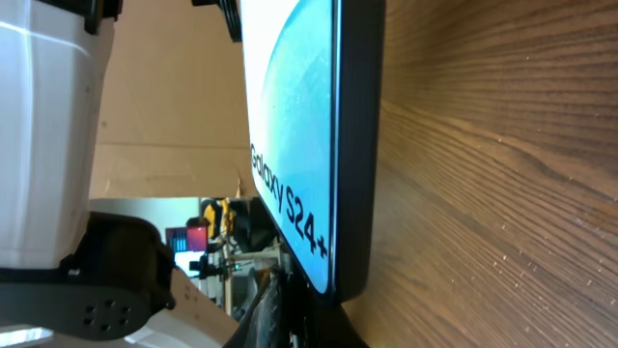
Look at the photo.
what's the real distance the surface at (x=520, y=171) to the surface at (x=441, y=103)
A string stretched from the surface at (x=520, y=171) to the surface at (x=441, y=103) would measure 99 mm.

Where along the depth axis is the surface at (x=577, y=196), counting from the camera?
The surface at (x=577, y=196) appears at a camera distance of 186 mm.

distance from camera to the surface at (x=520, y=171)?
The camera sees the surface at (x=520, y=171) at a depth of 220 mm.

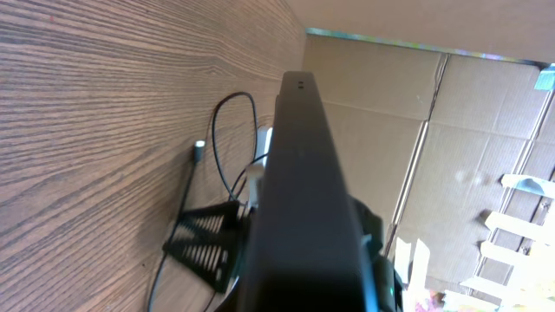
what's the real distance the surface at (x=405, y=41) to the surface at (x=326, y=100)
A string stretched from the surface at (x=405, y=41) to the surface at (x=326, y=100) would measure 293 mm.

Where along the depth axis is the surface at (x=326, y=100), counting from the camera?
The surface at (x=326, y=100) appears at a camera distance of 963 mm.

distance from camera to the surface at (x=310, y=17)?
The camera sees the surface at (x=310, y=17) at a depth of 754 mm.

